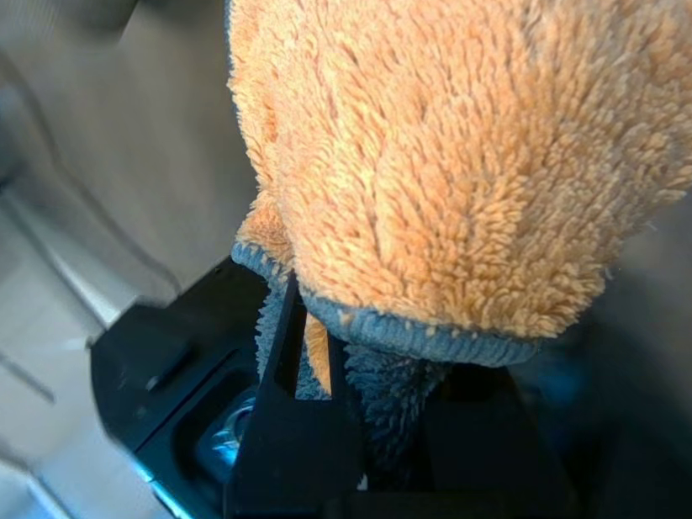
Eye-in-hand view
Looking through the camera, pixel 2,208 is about one hundred seventy-five centimetres away.
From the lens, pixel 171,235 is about eighty-four centimetres away.
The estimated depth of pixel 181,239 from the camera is eighty-two centimetres.
